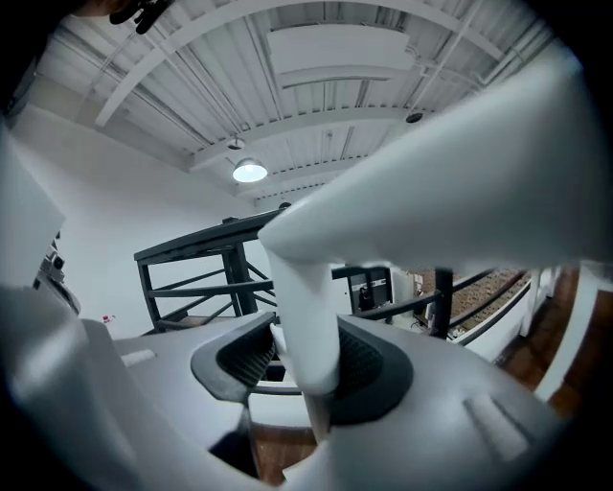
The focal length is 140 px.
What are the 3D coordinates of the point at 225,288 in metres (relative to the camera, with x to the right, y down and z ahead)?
(-0.290, 0.164, 0.486)

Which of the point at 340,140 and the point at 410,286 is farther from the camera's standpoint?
the point at 410,286

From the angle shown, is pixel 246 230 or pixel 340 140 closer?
pixel 246 230

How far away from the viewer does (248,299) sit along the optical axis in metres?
1.558

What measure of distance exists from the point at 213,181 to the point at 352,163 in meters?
3.770

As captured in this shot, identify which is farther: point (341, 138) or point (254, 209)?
point (254, 209)

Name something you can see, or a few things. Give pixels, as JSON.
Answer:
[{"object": "white dustpan handle", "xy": [305, 308]}]

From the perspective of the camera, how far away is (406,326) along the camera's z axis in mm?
4125

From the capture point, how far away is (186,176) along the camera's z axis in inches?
85.66

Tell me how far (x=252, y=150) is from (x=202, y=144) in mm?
1018

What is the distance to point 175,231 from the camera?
1.948 metres

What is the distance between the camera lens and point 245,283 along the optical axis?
48.9 cm

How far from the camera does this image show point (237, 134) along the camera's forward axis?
2091mm

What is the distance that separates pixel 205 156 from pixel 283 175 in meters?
2.205

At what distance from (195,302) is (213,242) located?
2.568 ft

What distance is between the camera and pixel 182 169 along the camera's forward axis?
2.053 metres

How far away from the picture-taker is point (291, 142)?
2.704 meters

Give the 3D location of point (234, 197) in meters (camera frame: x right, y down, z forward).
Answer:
(-2.038, -1.374, 3.888)
